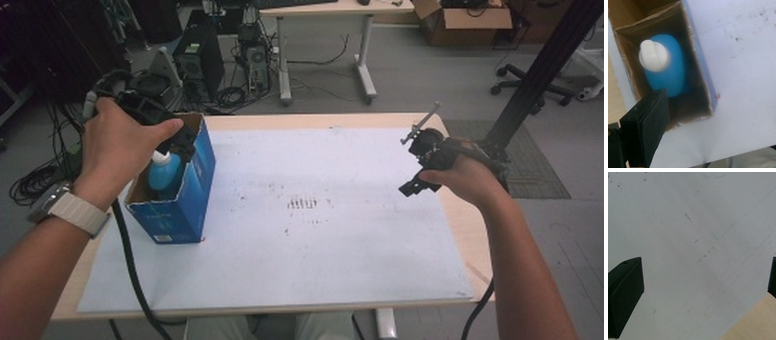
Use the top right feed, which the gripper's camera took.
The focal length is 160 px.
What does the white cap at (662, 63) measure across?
Approximately 1.3 inches.
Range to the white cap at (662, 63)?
Approximately 6.9 inches.
